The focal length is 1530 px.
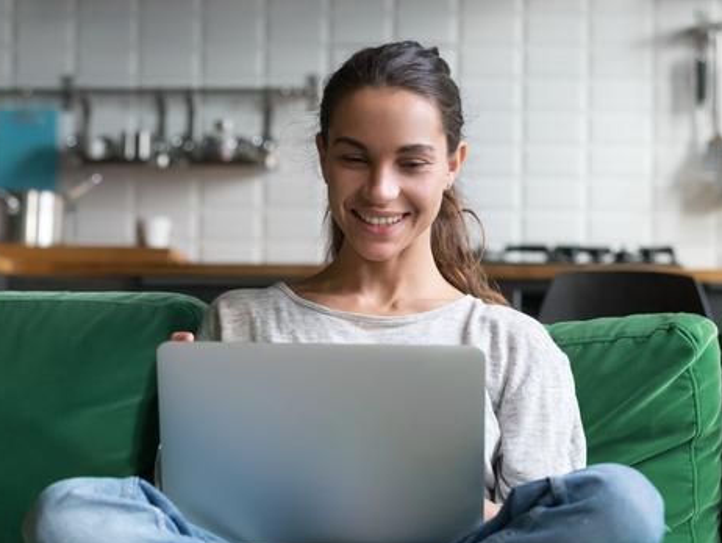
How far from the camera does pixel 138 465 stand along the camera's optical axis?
196 cm

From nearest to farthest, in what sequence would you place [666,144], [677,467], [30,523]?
1. [30,523]
2. [677,467]
3. [666,144]

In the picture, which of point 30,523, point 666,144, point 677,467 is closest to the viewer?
point 30,523

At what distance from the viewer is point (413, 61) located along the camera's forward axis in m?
2.02

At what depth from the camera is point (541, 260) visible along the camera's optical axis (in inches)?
191

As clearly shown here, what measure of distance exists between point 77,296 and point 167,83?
3.23 m

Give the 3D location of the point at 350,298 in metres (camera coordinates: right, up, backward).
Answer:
(-0.01, -0.04, -2.04)

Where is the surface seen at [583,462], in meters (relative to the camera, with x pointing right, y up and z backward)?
(0.27, -0.23, -1.84)

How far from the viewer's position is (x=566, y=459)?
1820 millimetres

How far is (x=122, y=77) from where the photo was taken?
17.1 feet

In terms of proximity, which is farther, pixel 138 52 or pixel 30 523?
pixel 138 52

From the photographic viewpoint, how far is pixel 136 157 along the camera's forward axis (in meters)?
5.07

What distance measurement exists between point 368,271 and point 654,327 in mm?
384

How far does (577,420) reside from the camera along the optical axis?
186cm

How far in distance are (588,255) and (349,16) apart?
44.8 inches

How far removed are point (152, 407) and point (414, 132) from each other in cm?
49

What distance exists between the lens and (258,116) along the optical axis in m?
5.17

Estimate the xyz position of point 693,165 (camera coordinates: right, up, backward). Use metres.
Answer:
(1.08, 0.35, -5.00)

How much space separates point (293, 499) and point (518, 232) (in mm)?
3485

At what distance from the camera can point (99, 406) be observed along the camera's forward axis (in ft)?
6.46

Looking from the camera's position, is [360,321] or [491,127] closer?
[360,321]

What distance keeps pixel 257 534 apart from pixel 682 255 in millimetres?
3533

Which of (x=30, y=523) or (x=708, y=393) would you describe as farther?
(x=708, y=393)
